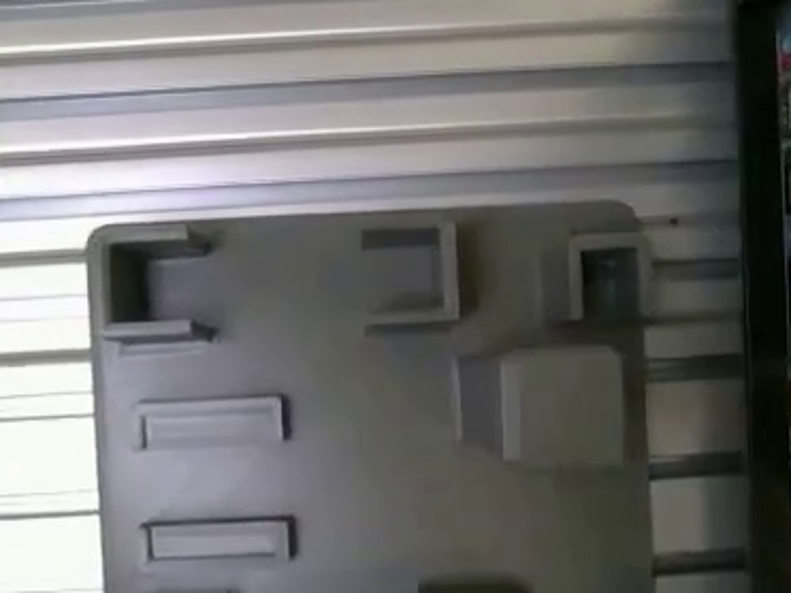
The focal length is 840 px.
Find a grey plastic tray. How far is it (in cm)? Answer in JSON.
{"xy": [372, 419], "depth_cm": 32.8}
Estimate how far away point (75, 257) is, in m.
0.34
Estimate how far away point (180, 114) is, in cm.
33.7
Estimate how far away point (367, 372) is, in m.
0.33
